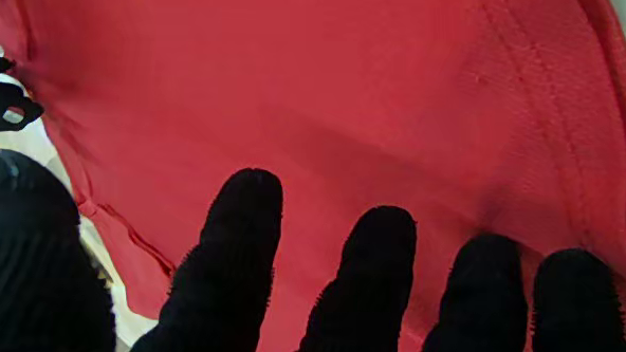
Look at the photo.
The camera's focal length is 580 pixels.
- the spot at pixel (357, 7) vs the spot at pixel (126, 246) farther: The spot at pixel (126, 246)
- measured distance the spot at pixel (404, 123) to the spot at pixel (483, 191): 2.8 cm
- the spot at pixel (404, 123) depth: 16.2 cm
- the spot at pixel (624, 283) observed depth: 13.7 cm
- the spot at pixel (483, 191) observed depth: 15.2 cm
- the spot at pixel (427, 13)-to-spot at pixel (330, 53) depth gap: 3.3 cm
